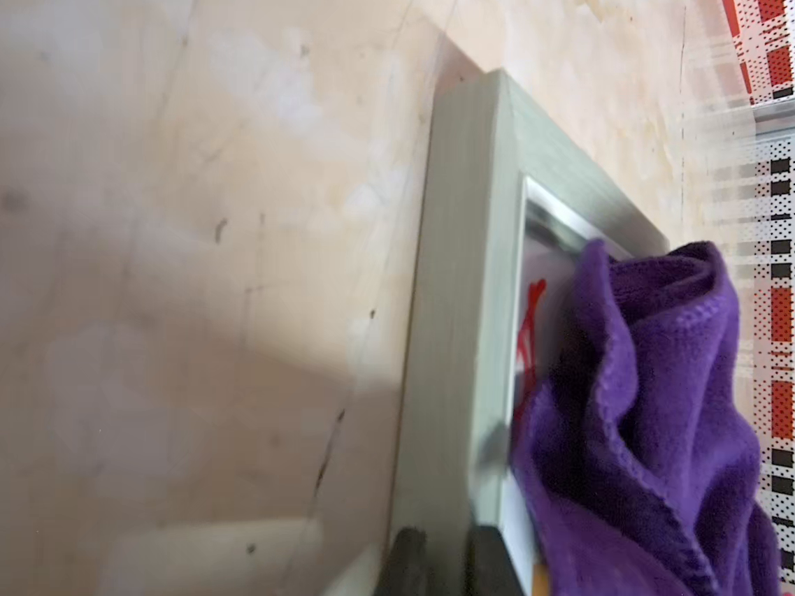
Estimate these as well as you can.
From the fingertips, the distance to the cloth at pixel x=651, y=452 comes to 2.4 inches.
